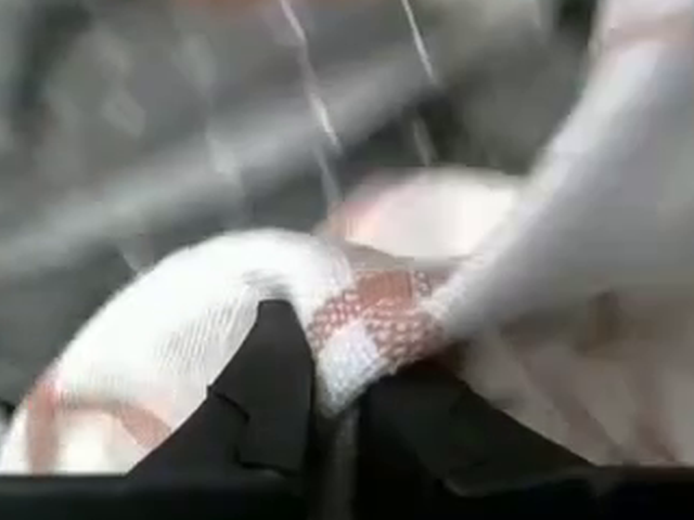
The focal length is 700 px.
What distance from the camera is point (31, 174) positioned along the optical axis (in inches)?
9.84

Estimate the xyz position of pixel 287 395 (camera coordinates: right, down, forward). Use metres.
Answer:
(-0.006, 0.014, 0.074)

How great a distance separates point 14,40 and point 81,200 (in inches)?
3.16

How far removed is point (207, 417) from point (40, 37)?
244mm

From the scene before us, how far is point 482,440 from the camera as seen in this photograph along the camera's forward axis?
67mm

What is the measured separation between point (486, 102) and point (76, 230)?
17.0 cm

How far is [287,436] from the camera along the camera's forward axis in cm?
6.6

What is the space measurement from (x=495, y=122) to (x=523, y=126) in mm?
11

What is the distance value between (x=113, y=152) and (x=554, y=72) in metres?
0.181

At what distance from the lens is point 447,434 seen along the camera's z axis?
68mm

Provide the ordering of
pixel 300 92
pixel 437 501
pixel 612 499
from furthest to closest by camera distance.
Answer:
pixel 300 92 > pixel 437 501 > pixel 612 499

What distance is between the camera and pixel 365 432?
0.261 feet

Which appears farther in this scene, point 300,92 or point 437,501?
point 300,92

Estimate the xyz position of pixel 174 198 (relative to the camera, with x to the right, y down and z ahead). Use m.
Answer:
(-0.058, -0.021, 0.230)

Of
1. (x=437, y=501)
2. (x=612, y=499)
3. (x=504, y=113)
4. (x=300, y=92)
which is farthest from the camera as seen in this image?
(x=504, y=113)

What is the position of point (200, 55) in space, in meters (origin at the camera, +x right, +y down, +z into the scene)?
(-0.052, -0.073, 0.242)

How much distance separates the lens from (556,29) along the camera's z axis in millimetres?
304

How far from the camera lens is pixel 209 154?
0.231 metres

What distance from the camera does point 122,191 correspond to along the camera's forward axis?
233 millimetres

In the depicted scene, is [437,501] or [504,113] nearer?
[437,501]

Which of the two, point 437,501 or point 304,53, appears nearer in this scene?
point 437,501

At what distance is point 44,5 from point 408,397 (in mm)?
249

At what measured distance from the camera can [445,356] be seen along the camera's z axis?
9.0 cm
